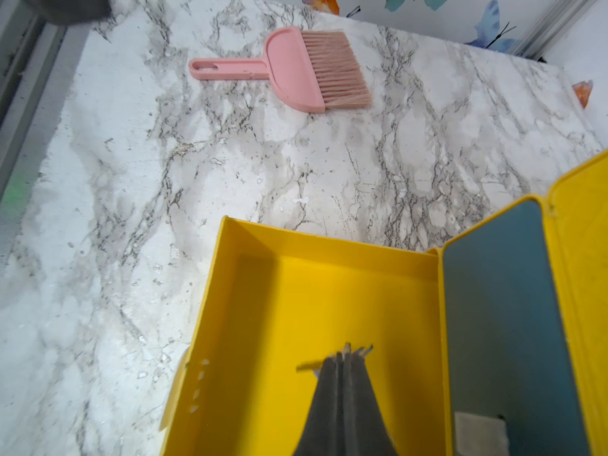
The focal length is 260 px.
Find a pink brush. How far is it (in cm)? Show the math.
Location: (296, 70)
Edges: (192, 59), (363, 75)
Size in pixels = sqrt((363 - 192)**2 + (75 - 59)**2) = 172 px
Real size ~ 19.2 cm
Depth = focal length * real size / size in pixels = 260 * 19.2 / 172 = 29.0 cm
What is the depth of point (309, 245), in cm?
20.1
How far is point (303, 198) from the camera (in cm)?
24.8
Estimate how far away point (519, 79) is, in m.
0.418
